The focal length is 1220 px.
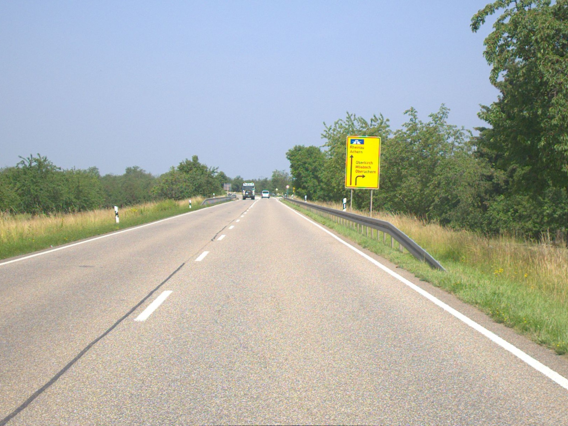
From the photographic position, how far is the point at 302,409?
8.46 m

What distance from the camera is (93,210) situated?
52607 millimetres

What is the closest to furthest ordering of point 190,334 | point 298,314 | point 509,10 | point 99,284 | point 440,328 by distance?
point 190,334 → point 440,328 → point 298,314 → point 99,284 → point 509,10

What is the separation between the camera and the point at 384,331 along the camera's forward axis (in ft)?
43.7

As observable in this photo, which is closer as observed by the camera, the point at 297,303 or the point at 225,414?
the point at 225,414

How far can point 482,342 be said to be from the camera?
12.4m

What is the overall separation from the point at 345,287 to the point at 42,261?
8089 mm

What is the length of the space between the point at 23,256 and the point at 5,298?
1048cm

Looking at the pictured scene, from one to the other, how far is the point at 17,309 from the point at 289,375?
6.12 meters

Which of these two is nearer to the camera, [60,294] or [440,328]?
[440,328]

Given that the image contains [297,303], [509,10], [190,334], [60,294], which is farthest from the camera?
[509,10]

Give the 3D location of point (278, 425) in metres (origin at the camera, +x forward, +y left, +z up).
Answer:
(7.97, 0.03, -1.38)

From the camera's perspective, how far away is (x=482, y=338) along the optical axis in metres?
12.7

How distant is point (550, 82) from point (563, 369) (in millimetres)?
15925

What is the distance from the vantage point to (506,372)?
1037cm

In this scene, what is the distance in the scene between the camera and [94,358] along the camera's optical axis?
10.9 m

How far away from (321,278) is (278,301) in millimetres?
4361

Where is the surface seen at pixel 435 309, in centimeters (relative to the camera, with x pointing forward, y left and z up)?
(1570, -195, -124)

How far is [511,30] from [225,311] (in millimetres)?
13330

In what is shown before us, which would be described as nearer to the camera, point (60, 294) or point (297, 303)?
point (297, 303)

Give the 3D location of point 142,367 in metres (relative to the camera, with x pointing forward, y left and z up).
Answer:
(10.36, 1.21, -1.31)

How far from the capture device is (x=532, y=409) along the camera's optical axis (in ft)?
28.2

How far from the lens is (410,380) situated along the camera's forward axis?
32.3 ft
